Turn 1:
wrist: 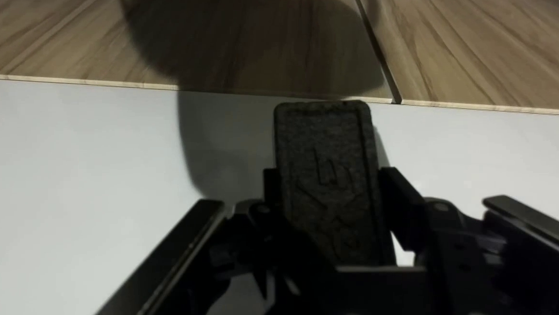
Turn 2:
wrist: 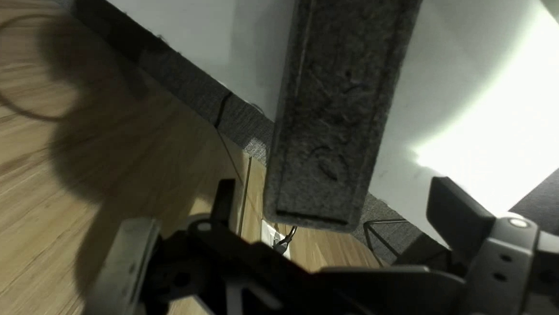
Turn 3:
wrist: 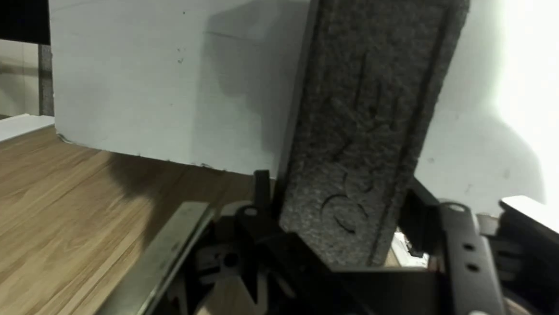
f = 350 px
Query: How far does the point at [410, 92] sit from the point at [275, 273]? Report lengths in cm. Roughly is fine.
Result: ~8 cm
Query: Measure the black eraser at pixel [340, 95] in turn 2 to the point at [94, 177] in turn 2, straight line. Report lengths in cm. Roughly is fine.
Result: ~50 cm
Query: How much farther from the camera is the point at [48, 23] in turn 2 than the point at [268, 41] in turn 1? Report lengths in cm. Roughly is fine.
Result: 40 cm
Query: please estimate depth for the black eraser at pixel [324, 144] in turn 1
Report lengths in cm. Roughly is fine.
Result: ~17 cm
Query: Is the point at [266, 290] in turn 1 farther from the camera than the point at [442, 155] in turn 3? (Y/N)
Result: N
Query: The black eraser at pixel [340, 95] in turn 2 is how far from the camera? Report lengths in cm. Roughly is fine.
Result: ~16 cm
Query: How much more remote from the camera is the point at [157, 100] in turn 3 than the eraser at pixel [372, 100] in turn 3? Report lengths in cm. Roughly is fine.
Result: ~6 cm
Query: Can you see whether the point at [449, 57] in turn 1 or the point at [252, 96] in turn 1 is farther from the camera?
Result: the point at [449, 57] in turn 1
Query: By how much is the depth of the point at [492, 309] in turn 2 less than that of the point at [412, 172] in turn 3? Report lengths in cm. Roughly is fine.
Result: 6 cm
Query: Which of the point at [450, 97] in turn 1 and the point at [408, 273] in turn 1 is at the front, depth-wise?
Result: the point at [408, 273] in turn 1
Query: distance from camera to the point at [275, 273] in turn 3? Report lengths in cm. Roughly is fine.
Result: ~9 cm
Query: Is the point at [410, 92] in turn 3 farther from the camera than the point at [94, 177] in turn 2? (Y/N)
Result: N
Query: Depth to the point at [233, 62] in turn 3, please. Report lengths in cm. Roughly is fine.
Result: ~18 cm
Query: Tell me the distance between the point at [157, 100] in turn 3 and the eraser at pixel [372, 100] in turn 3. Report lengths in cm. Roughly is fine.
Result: ~12 cm
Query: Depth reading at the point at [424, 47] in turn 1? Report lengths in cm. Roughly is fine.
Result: ~49 cm
